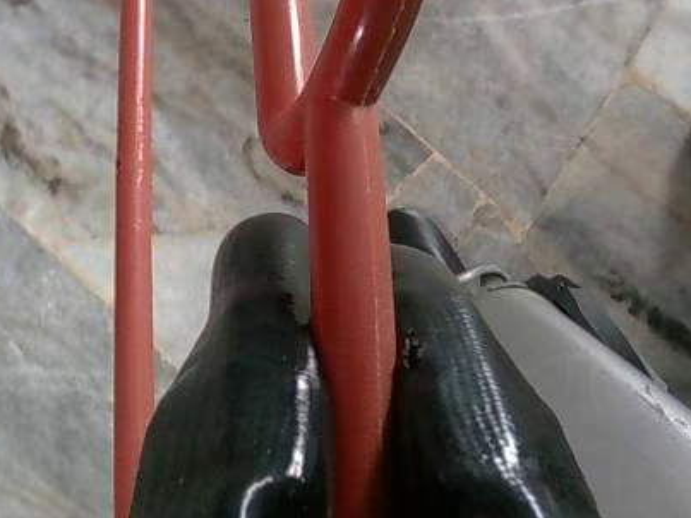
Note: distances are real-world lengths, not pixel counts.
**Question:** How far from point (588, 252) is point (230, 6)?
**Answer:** Around 15.5 in

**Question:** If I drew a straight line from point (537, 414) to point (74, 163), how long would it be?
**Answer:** Around 25.2 in

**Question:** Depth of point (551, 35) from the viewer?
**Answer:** Around 24.1 in

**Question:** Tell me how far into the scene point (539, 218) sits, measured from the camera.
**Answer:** Around 25.0 in

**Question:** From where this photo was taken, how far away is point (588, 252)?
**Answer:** Around 25.2 in

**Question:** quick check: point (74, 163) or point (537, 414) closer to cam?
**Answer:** Point (537, 414)

